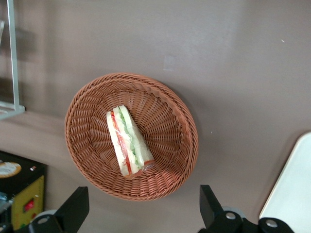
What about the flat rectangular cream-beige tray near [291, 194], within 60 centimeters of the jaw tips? yep
